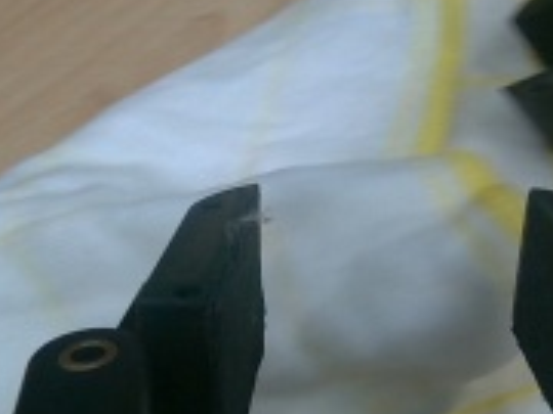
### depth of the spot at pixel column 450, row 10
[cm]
Estimated at 17.9 centimeters.

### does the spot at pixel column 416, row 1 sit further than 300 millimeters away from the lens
No.

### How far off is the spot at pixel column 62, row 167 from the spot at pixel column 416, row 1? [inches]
Around 3.9 inches, point to point.

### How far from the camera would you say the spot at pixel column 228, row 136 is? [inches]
6.8 inches.

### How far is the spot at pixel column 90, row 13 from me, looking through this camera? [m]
It's about 0.218 meters away.

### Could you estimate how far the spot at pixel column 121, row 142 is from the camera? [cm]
17.3 centimeters or so.

